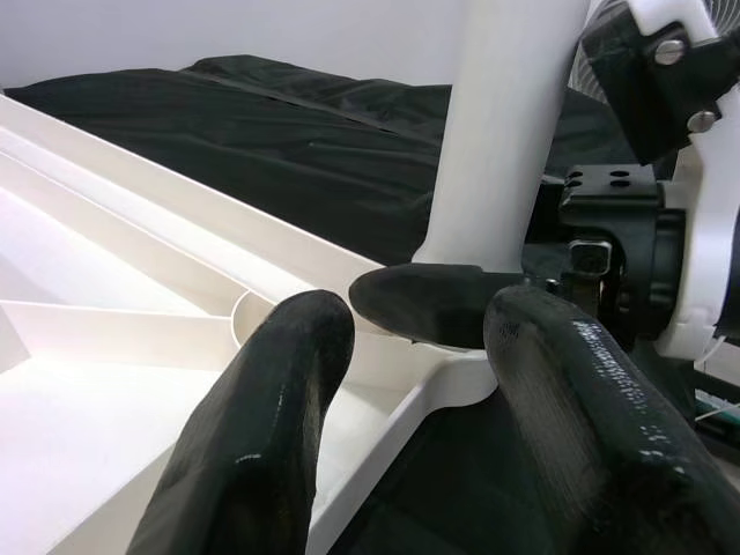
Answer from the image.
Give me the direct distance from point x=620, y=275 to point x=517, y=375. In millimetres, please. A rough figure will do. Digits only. 77
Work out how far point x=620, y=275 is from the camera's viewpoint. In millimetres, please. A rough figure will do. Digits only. 140
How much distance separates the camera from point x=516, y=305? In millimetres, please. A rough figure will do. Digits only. 88
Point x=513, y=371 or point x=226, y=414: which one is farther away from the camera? point x=513, y=371
